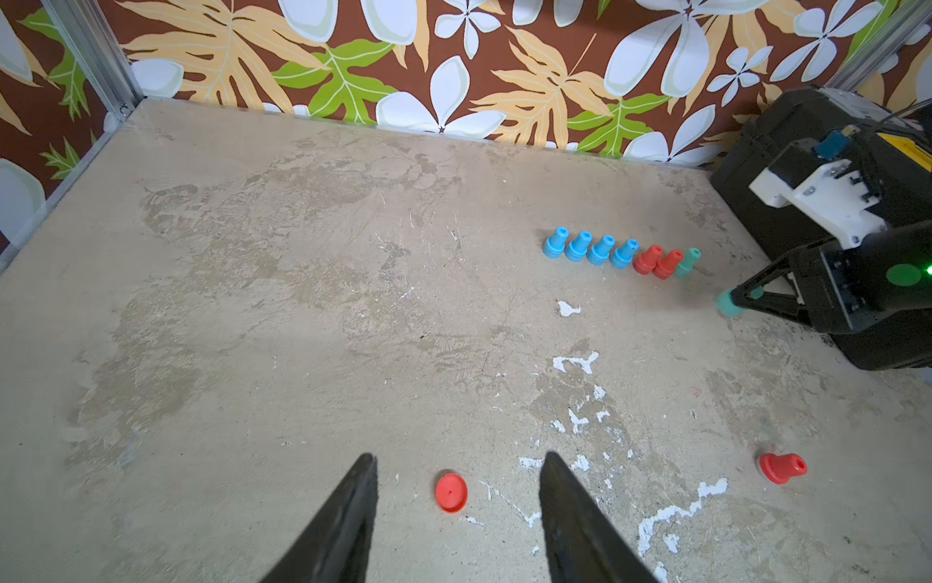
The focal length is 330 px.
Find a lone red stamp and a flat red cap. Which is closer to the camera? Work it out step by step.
Lone red stamp: at (781, 466), depth ≈ 32.2 cm
Flat red cap: at (450, 492), depth ≈ 27.0 cm
Comparison: 27.0 < 32.2
Closer to the camera: flat red cap
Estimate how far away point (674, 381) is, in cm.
37.8
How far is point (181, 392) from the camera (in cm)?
27.1
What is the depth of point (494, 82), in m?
0.546
